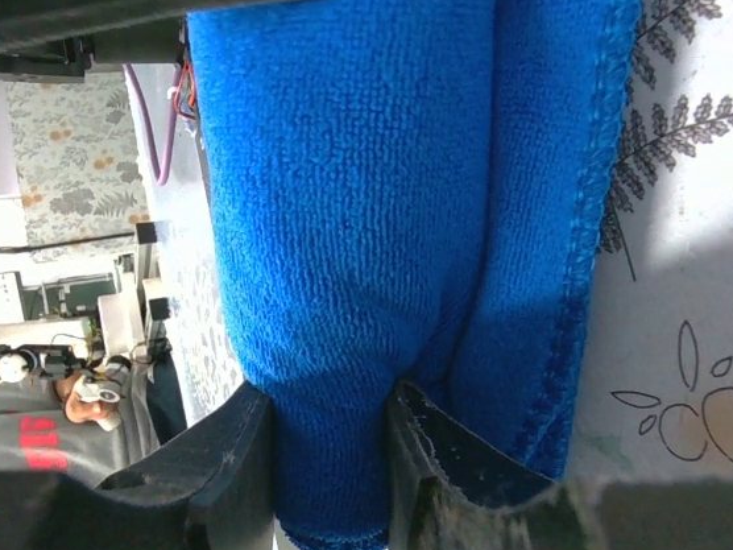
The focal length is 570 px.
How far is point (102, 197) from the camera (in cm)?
199.9
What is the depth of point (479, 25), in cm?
9.4
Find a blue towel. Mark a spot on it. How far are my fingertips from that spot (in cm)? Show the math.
Where the fingertips would meet: at (332, 366), depth ≈ 14.9 cm
Blue towel: at (410, 115), depth ≈ 9.4 cm
Ahead = object depth − fingertip depth = 9.4 − 14.9 = -5.5 cm
Right of the fingertips ≈ 1.3 cm
Down from the fingertips ≈ -4.8 cm
Straight-line distance = √(ahead² + right² + down²) = √((-5.5)² + 1.3² + (-4.8)²) = 7.4 cm
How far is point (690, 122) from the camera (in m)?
0.09
